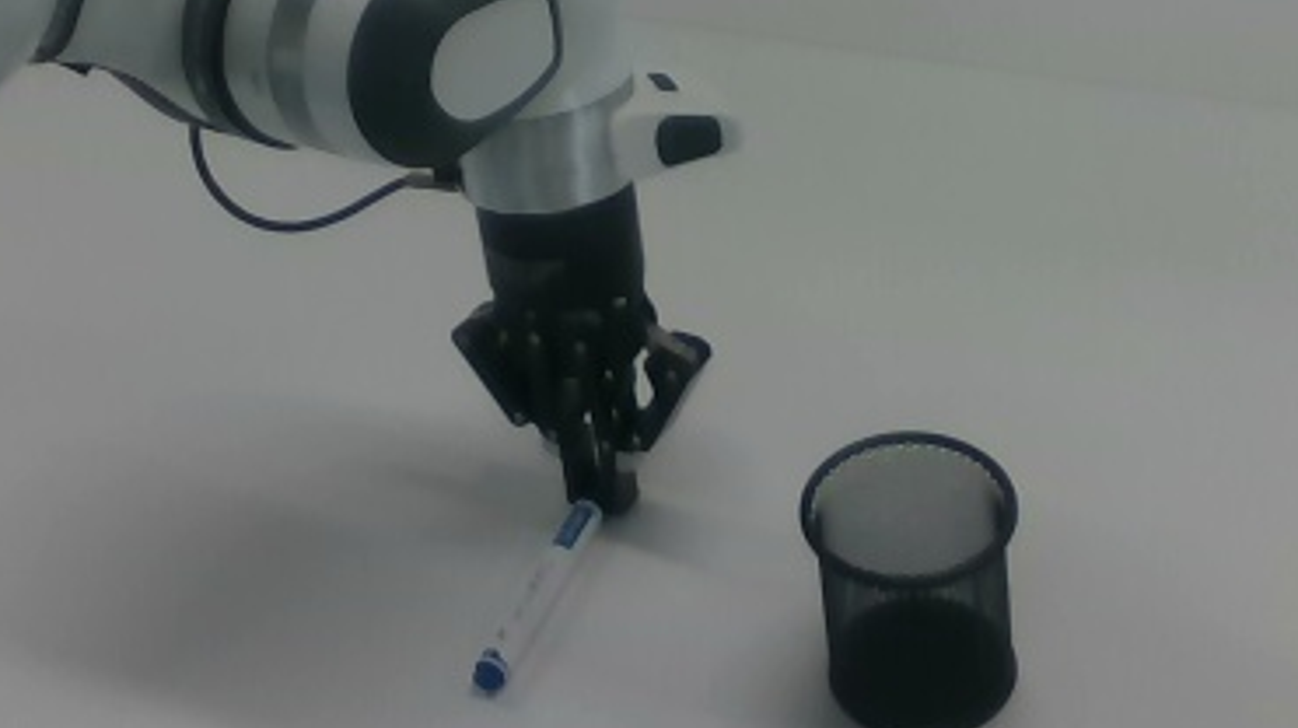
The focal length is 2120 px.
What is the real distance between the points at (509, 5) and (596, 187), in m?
0.121
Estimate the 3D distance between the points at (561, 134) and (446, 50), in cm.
10.6
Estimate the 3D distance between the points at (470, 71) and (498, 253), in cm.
14.5
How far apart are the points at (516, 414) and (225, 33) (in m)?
0.275
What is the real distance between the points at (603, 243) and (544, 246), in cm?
2.8
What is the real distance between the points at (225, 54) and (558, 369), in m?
0.247
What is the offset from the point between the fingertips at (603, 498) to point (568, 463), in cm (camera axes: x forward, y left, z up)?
-1.5, 1.7, 2.0
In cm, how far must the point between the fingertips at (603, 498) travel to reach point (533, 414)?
5.7
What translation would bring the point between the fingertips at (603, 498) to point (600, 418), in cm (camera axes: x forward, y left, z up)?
-4.1, 0.1, 4.5
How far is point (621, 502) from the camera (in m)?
1.035
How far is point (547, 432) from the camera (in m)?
1.031
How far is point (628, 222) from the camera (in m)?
0.970
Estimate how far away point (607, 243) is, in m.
0.958
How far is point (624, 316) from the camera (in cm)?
97.7
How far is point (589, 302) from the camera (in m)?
0.963
